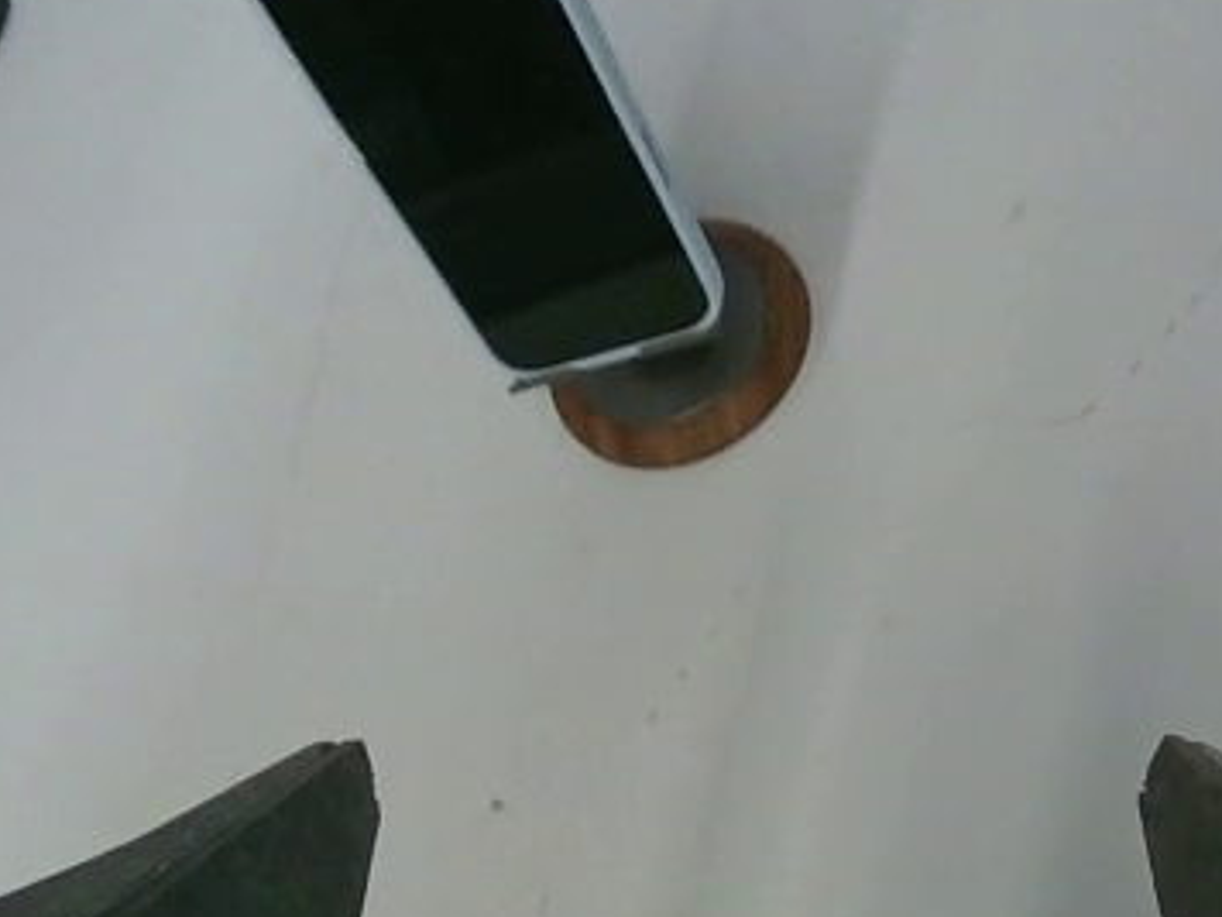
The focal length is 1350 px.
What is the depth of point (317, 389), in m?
0.506
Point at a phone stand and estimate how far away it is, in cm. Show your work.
Pixel: (671, 410)
Edge pixels: (605, 459), (790, 261)
Size in the image = √((790 - 605)² + (459 - 261)²) = 271 px
Physical size ≈ 8.9 cm
Depth = focal length · physical size / size in the image = 1350 · 8.9 / 271 = 44.3 cm
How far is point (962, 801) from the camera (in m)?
0.364
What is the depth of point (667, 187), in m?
0.353
